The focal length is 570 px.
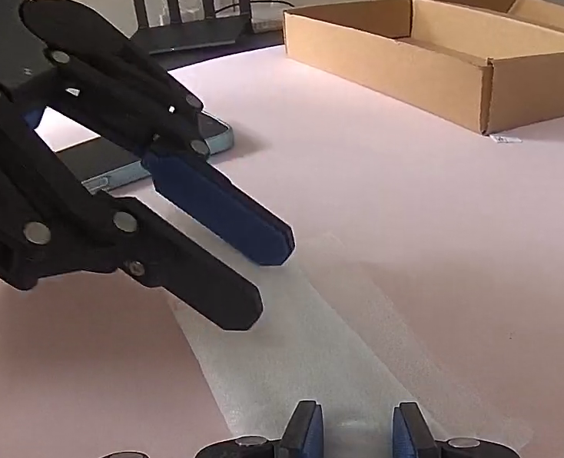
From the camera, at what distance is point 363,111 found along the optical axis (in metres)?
0.416

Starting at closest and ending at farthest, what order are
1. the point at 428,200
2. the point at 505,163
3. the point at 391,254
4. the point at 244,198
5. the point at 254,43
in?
the point at 244,198 < the point at 391,254 < the point at 428,200 < the point at 505,163 < the point at 254,43

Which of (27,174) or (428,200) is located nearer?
(27,174)

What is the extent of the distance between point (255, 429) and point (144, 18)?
1395 mm

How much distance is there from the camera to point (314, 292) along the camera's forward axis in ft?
0.751

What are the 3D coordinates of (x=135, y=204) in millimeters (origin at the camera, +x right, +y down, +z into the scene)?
(-42, -8, 161)

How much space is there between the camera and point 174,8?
135.3 cm

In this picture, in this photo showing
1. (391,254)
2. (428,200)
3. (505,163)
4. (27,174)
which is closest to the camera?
(27,174)

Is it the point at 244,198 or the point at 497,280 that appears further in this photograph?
the point at 497,280

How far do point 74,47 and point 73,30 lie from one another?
0.014 metres

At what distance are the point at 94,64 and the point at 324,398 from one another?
0.146 meters

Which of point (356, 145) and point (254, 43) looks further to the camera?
point (254, 43)

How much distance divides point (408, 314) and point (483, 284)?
3.8 centimetres

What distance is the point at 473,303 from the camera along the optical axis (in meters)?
0.217

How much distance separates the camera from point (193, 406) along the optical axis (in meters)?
0.188

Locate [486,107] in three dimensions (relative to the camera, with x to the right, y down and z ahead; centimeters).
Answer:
(13.1, -8.1, 35.3)

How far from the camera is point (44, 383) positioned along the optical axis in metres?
0.208

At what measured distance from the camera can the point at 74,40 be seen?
20.2 centimetres

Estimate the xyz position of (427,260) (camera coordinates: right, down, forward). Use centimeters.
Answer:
(6.4, 1.4, 24.6)

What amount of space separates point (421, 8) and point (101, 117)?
495mm

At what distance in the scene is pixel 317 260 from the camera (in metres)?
0.252

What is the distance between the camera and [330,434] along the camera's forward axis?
155 millimetres

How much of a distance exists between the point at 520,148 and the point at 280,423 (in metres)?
0.258
